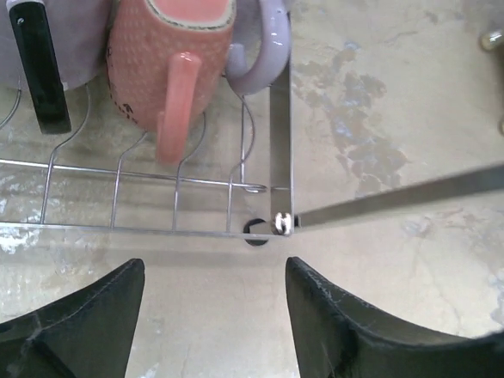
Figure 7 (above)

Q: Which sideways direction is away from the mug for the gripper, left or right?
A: Right
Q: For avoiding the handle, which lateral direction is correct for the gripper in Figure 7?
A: Right
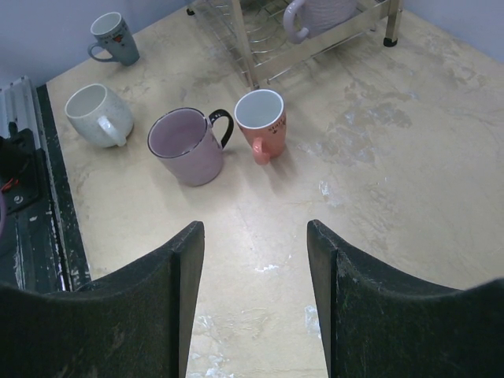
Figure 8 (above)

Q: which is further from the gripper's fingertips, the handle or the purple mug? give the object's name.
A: The handle
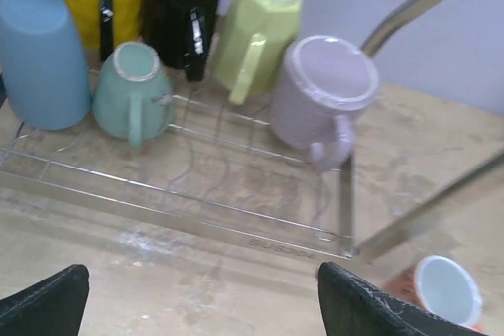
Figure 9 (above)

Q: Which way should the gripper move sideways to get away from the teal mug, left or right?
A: Right
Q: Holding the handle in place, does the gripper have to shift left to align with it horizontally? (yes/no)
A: No
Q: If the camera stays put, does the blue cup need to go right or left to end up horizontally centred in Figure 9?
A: Right
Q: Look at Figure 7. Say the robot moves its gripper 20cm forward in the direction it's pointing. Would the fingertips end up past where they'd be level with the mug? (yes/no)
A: Yes
